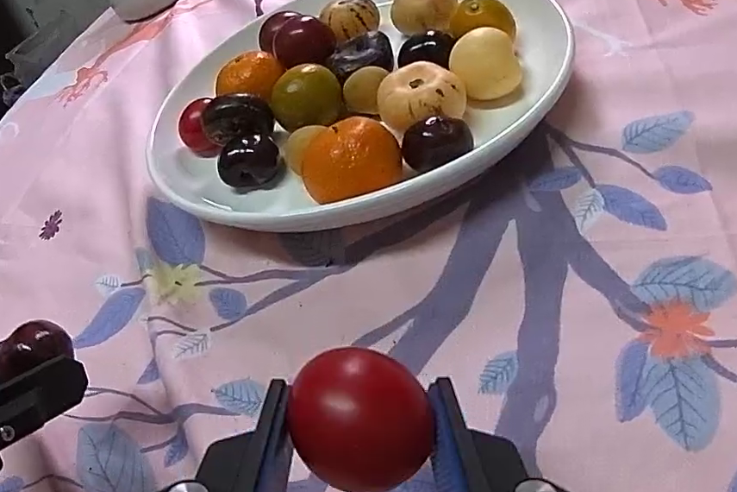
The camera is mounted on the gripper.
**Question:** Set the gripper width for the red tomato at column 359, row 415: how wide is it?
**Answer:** 3.0 centimetres

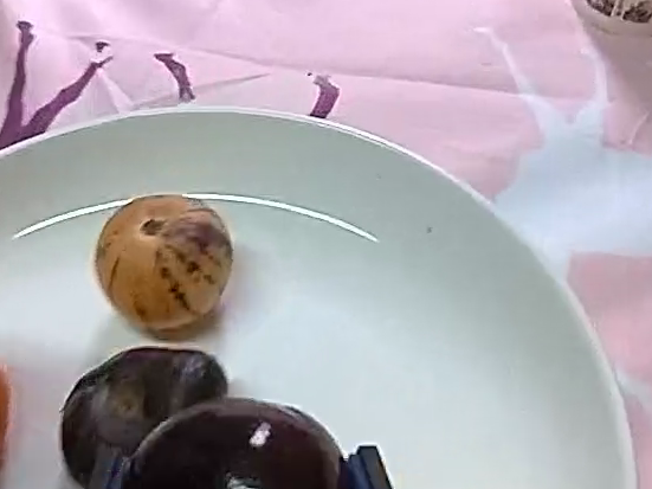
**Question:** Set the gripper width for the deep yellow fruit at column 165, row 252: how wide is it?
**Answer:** 4.0 centimetres

